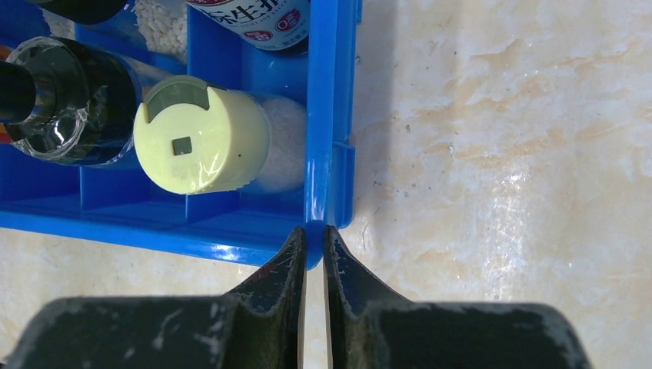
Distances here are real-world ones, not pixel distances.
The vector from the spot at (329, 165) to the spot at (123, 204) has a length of 17.4 cm.
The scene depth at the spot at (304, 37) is 20.5 cm.
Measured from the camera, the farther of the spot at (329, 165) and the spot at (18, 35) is the spot at (18, 35).
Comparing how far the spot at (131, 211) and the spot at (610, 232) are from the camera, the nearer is the spot at (610, 232).
